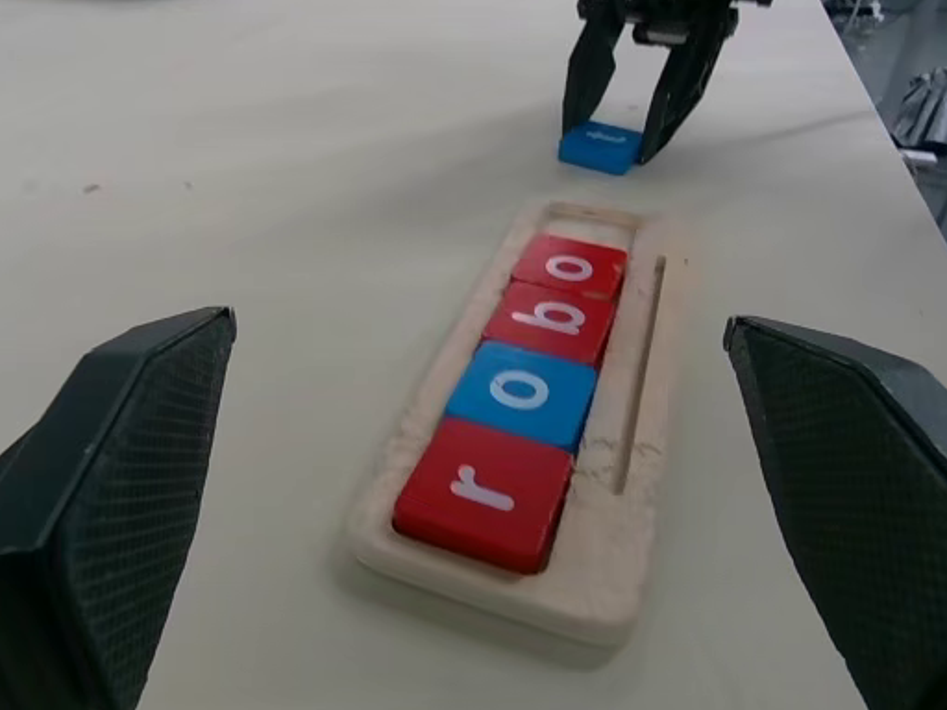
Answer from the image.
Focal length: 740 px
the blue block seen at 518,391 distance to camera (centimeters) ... 20.3
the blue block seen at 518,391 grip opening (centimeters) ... 3.5
